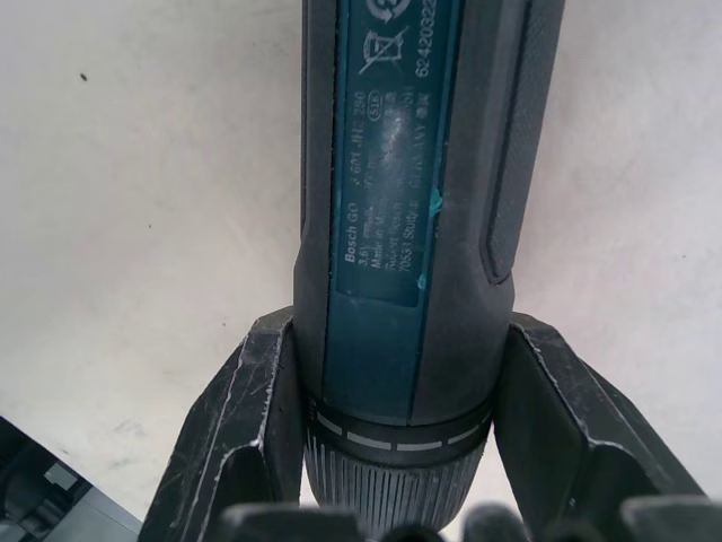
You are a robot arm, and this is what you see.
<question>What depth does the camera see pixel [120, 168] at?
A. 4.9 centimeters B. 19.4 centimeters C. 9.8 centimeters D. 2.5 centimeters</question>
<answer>C.</answer>
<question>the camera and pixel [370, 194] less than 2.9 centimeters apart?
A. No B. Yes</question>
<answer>A.</answer>
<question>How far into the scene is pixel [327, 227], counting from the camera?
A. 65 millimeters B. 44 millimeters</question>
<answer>A.</answer>
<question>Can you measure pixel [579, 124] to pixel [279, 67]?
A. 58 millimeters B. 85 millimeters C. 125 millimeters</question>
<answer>A.</answer>
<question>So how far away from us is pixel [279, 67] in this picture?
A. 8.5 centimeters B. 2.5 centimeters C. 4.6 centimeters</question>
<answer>A.</answer>
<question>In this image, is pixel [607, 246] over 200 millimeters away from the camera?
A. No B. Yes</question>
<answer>A.</answer>
